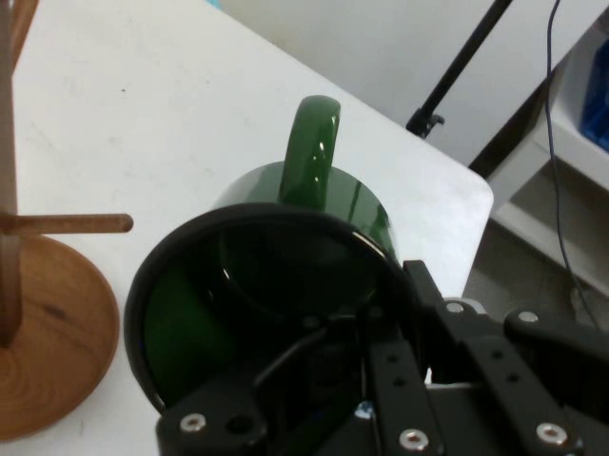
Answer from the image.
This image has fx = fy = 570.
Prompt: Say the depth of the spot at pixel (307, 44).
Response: Close to 1.027 m.

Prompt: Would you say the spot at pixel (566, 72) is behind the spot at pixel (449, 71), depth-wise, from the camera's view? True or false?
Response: True

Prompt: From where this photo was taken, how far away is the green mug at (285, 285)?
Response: 0.229 m.

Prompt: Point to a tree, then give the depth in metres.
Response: (67, 224), 0.274 m

